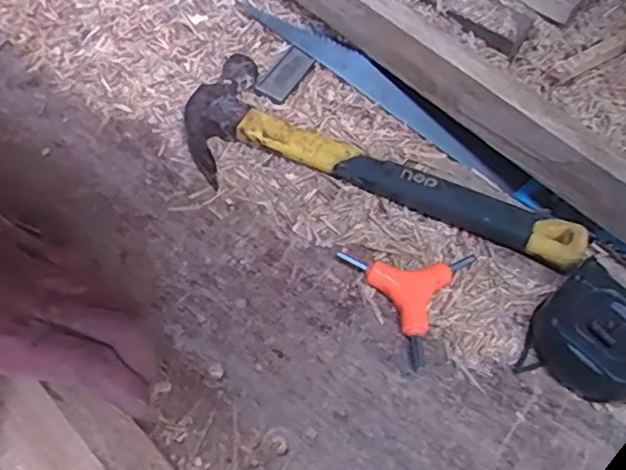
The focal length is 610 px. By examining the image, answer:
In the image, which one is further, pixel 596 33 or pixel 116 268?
pixel 596 33

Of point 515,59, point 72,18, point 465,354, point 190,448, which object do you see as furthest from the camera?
point 515,59

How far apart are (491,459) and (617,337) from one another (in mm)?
115

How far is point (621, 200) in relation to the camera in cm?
43.9

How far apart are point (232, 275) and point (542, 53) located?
1.382 ft

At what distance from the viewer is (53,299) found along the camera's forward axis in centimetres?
33.1

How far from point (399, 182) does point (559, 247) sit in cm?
13.1

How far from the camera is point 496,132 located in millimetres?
487

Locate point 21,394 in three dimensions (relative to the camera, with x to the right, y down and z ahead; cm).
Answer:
(-15.7, 8.6, 33.6)

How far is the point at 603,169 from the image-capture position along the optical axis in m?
0.43

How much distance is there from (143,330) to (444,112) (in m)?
0.32

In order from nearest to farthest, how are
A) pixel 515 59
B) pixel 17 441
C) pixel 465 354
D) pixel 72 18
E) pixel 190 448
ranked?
pixel 17 441, pixel 190 448, pixel 465 354, pixel 72 18, pixel 515 59

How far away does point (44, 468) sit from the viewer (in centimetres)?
31.8

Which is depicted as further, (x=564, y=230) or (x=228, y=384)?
(x=564, y=230)

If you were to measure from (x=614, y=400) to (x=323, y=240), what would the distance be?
0.23m

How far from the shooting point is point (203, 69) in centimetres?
54.5

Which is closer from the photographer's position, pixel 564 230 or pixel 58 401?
pixel 58 401

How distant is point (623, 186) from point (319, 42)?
0.965 ft

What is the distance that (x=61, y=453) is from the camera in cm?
32.2

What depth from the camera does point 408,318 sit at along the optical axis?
41.2 cm

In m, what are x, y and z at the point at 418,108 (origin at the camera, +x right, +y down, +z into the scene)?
(0.095, -0.114, 0.544)

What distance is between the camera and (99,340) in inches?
12.84

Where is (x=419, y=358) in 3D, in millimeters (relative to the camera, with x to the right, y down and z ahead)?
(72, 84, 410)
